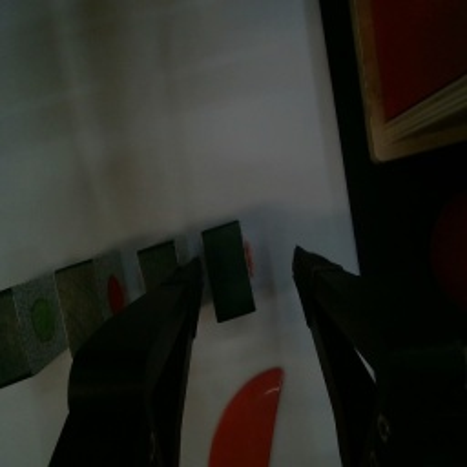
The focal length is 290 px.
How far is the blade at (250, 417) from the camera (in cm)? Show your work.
Physical size ≈ 3.3 cm
Edges: (224, 413), (274, 421)
Size in pixels = √((274 − 224)² + (421 − 413)²) = 51 px
Distance = focal length × physical size ÷ size in pixels = 290 × 3.3 ÷ 51 = 18.8 cm
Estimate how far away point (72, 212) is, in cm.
17.7
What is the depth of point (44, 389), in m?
0.18
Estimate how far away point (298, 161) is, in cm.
18.0
